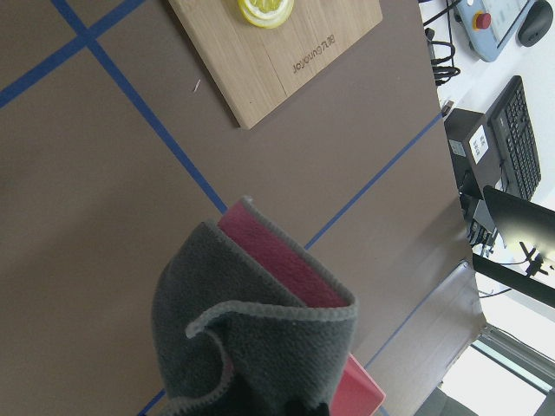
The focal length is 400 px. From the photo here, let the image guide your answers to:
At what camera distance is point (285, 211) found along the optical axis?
565mm

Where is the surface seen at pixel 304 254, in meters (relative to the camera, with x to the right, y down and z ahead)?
(0.011, 0.019, 0.171)

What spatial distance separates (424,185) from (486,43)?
1.114 feet

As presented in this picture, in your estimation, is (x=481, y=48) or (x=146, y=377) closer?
(x=146, y=377)

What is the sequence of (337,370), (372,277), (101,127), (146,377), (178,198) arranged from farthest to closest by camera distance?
(372,277)
(146,377)
(178,198)
(101,127)
(337,370)

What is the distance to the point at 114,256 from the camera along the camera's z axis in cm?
44.2

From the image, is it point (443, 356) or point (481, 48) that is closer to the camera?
point (481, 48)

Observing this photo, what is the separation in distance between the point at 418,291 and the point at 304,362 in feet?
2.633

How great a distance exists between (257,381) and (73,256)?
33.2 centimetres

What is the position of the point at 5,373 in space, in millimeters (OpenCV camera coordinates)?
(-284, 170, 418)

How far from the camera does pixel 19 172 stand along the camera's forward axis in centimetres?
36.0

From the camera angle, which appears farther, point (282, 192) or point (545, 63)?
point (545, 63)

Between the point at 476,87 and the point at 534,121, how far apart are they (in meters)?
0.361

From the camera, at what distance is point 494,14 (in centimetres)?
80.4

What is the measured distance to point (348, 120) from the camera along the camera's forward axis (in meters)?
0.571

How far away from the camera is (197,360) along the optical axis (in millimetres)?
181

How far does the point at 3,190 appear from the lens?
357 mm

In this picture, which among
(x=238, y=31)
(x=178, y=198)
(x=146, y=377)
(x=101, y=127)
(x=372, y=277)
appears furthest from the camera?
(x=372, y=277)

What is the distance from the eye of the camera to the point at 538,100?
1109 millimetres

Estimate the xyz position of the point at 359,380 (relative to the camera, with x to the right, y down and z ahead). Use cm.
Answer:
(15.4, 32.0, 76.0)

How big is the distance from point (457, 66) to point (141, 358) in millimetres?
800

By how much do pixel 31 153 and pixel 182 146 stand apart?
0.143m

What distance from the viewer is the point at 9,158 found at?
1.153 ft
